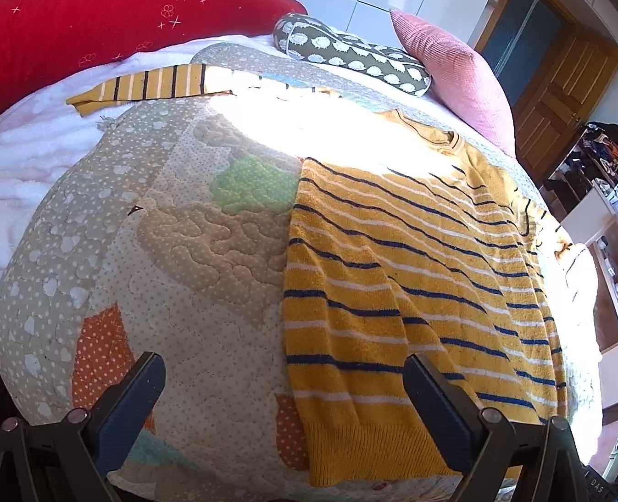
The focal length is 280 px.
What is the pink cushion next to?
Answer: It is next to a dark patterned cushion with white shapes on it.
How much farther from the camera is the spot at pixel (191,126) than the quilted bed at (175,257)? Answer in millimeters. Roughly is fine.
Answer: 112 millimetres behind.
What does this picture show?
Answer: A striped mustard-yellow long-sleeved top is spread out on a patchwork quilt on a bed, with cushions behind it and gripper fingers in the foreground.
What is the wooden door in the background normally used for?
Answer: Closing off or entering a room.
